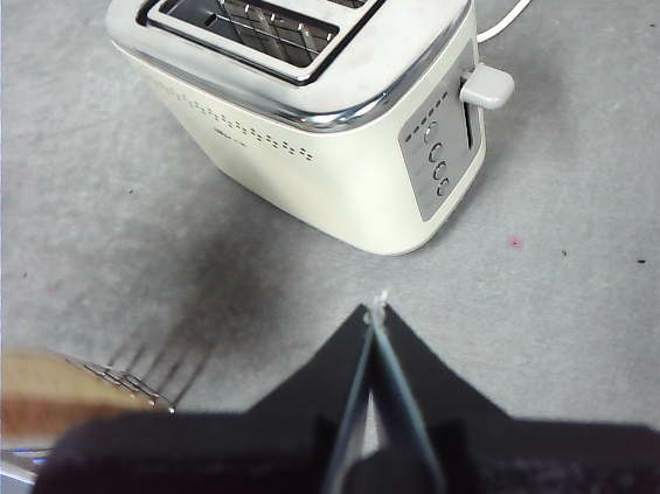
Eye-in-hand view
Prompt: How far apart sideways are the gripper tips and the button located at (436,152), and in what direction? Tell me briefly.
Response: Close to 3.6 cm to the right.

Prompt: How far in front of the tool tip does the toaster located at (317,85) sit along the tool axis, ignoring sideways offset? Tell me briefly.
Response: 18.4 cm along the approach axis.

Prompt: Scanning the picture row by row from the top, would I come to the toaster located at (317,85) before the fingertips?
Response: Yes.

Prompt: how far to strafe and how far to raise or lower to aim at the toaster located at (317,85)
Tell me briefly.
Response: About 3.6 cm to the left and 3.2 cm up.

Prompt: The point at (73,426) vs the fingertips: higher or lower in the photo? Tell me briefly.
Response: In the photo, the point at (73,426) appears lower than the fingertips.

